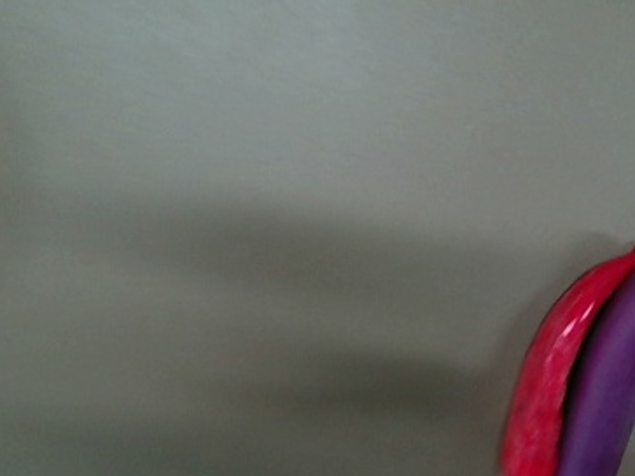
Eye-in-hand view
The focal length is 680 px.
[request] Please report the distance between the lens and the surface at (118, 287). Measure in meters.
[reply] Estimated at 0.364 meters.
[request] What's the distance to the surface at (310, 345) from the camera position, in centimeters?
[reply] Close to 37.5 centimeters.
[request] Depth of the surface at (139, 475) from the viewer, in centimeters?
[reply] Somewhere near 38.4 centimeters.
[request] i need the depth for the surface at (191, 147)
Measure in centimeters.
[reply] The surface at (191, 147) sits about 35.3 centimeters away.
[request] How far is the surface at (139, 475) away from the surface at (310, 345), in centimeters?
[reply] Straight line: 12.3 centimeters.
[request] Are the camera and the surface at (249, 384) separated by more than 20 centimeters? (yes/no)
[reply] Yes
